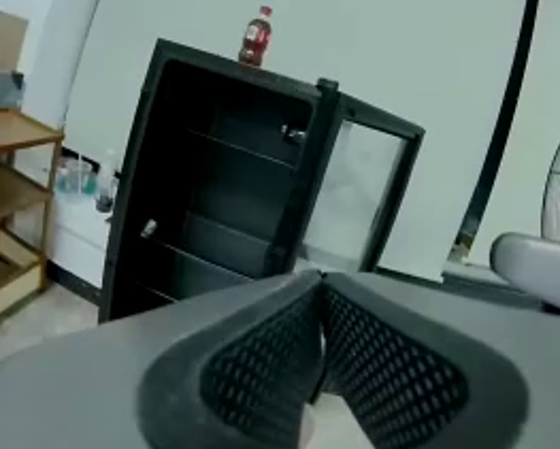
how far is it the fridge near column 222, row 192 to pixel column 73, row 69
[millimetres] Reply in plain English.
They're about 928 millimeters apart.
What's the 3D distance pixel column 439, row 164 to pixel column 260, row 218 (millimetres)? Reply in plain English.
They're about 682 millimeters apart.
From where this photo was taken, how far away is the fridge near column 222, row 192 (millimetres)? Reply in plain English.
Roughly 954 millimeters from the viewpoint.
